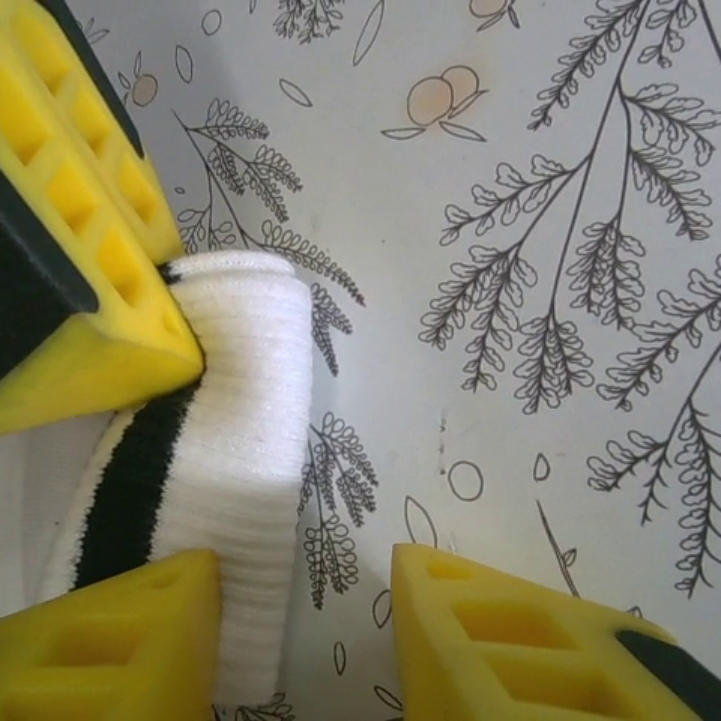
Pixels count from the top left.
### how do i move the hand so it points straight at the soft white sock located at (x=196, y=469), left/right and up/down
Jog 1.7 cm to the left and 1.3 cm up.

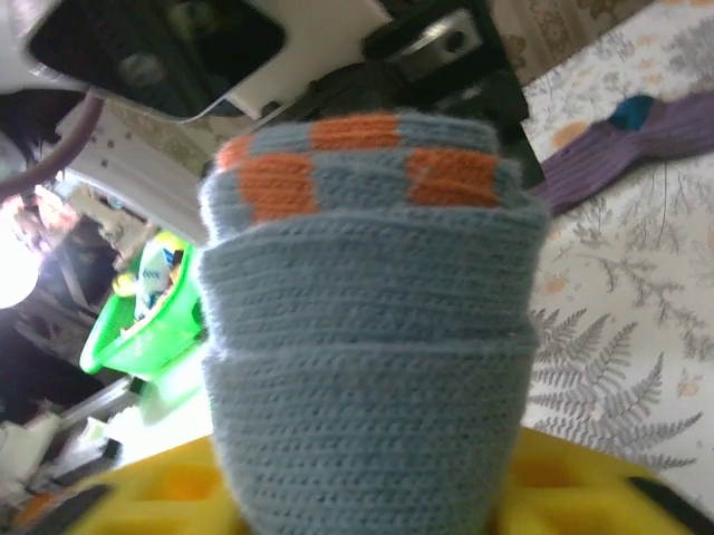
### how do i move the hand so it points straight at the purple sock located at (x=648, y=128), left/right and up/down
Jog 26.5 cm to the right and 2.0 cm up.

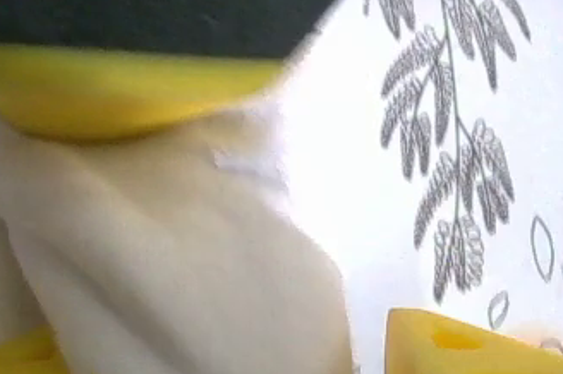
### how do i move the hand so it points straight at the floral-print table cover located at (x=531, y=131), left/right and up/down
Jog 5.6 cm to the right and 1.0 cm up.

